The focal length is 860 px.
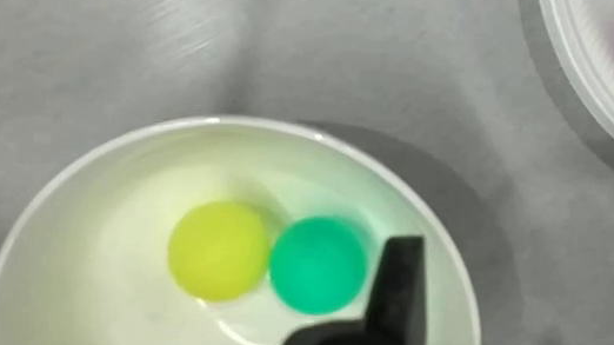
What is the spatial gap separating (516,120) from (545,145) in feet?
0.054

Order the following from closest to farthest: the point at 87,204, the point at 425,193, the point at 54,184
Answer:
the point at 54,184 → the point at 87,204 → the point at 425,193

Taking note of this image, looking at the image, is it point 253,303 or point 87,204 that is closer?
point 87,204

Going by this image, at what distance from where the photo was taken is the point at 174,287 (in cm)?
38.5

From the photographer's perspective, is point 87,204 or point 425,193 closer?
point 87,204

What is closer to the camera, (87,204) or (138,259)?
(87,204)

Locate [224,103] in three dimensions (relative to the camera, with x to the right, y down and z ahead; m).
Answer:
(-0.034, -0.030, 0.380)

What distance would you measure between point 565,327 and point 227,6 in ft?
0.670

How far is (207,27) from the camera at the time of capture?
37.1 cm

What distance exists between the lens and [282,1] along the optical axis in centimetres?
36.3

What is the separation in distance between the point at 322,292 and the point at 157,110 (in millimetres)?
106

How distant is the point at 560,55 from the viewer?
32.8 centimetres

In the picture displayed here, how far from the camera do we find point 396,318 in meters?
0.128

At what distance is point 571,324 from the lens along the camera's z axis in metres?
0.381

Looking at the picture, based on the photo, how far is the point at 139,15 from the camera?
374 mm

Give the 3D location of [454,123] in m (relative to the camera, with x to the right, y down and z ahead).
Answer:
(0.063, -0.021, 0.365)

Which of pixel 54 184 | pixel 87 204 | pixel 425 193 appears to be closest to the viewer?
pixel 54 184

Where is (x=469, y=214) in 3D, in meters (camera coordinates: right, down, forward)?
(0.071, 0.019, 0.375)

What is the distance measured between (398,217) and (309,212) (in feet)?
0.138

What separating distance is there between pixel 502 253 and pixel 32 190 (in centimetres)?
20.5

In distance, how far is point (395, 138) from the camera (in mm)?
371

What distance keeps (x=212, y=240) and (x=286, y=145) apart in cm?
5.2

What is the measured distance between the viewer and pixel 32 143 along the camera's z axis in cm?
39.6
